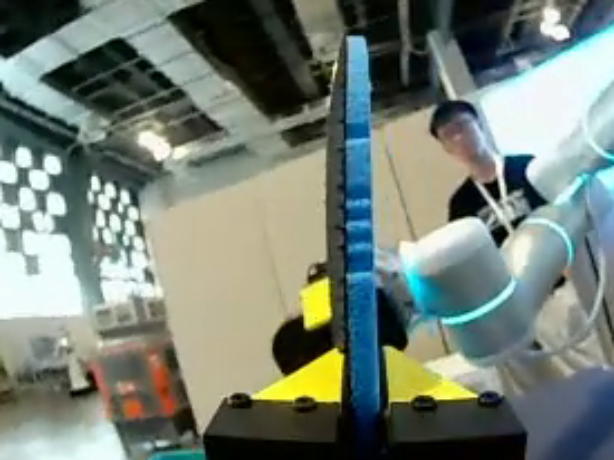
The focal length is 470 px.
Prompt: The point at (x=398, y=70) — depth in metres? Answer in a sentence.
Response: The camera is separated from the point at (x=398, y=70) by 7.00 metres.

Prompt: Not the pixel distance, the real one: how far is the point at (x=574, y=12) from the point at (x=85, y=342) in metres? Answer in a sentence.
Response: The straight-line distance between the point at (x=574, y=12) and the point at (x=85, y=342) is 9.06 metres.

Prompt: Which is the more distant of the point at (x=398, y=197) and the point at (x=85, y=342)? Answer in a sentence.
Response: Seen from the camera, of the point at (x=398, y=197) and the point at (x=85, y=342) the further one is the point at (x=85, y=342).

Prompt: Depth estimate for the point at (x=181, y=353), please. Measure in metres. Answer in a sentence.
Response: Relative to the camera, the point at (x=181, y=353) sits at a depth of 2.83 metres.

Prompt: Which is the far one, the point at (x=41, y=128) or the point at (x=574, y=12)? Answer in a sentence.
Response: Of the two, the point at (x=41, y=128) and the point at (x=574, y=12), the farther is the point at (x=41, y=128).

